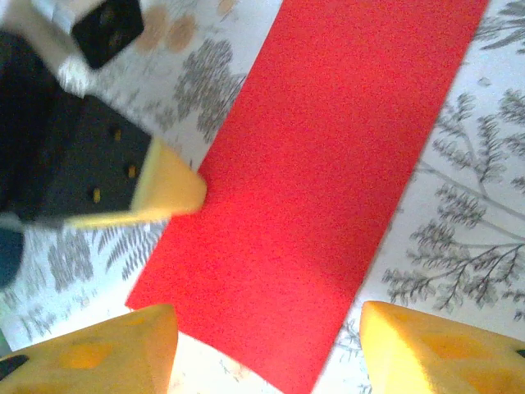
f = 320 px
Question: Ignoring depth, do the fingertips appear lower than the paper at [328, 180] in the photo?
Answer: Yes.

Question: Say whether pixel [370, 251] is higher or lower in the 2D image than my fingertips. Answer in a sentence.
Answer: In the 2D image, pixel [370, 251] appears higher than the fingertips.

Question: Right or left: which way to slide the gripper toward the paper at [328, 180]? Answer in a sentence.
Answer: To center on the paper at [328, 180], the arm must translate right.

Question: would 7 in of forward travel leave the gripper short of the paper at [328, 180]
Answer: no

